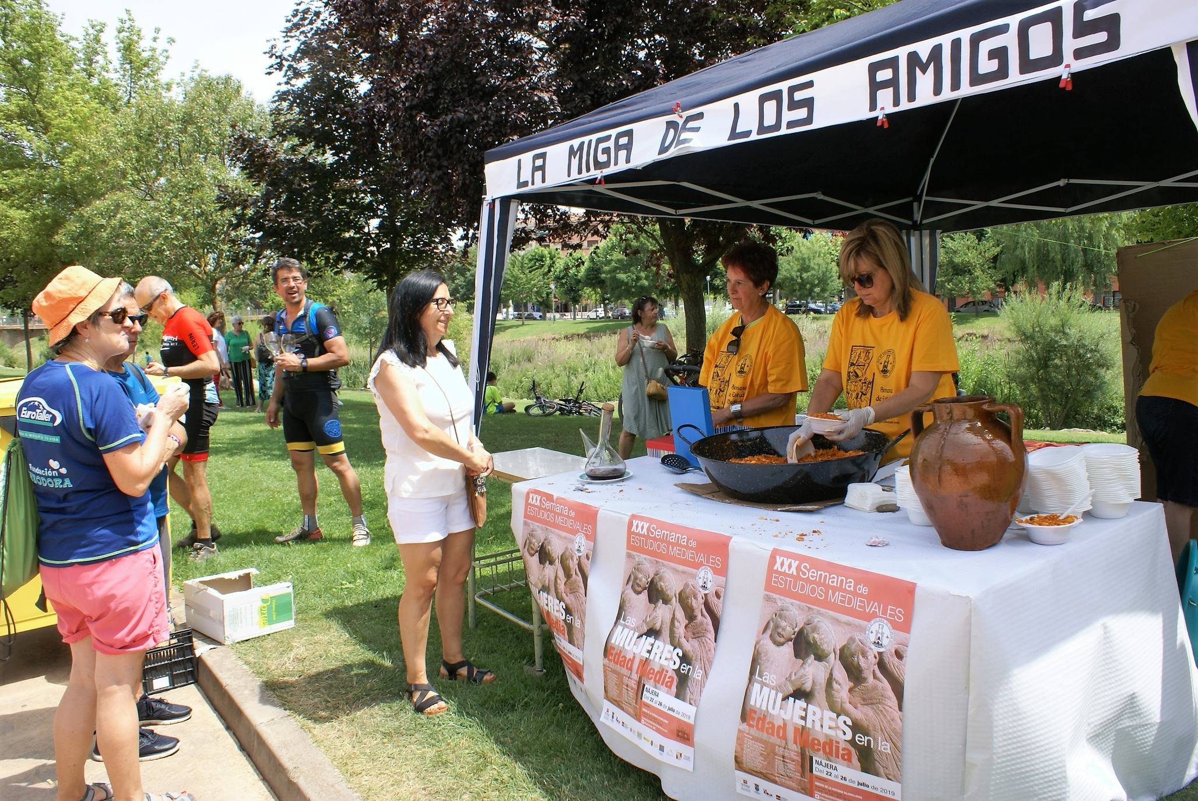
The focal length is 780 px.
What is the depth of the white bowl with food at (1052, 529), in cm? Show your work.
Endpoints: (1015, 520), (1081, 520)
True size ≈ 16.6 cm
Apparent size = 1081 - 1015 = 66 px
Depth = focal length × true size / apparent size = 780 × 16.6 / 66 = 196.2 cm
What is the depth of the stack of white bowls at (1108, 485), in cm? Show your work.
Endpoints: (1112, 443), (1112, 518)
True size ≈ 20.1 cm
Apparent size = 518 - 443 = 75 px
Depth = focal length × true size / apparent size = 780 × 20.1 / 75 = 209.0 cm
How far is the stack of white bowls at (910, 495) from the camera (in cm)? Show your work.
Endpoints: (897, 467), (920, 525)
True size ≈ 17.5 cm
Apparent size = √((920 - 897)² + (525 - 467)²) = 62 px
Depth = focal length × true size / apparent size = 780 × 17.5 / 62 = 220.2 cm
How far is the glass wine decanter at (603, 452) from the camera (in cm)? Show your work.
Endpoints: (603, 403), (618, 478)
True size ≈ 29.5 cm
Apparent size = √((618 - 603)² + (478 - 403)²) = 76 px
Depth = focal length × true size / apparent size = 780 × 29.5 / 76 = 302.8 cm
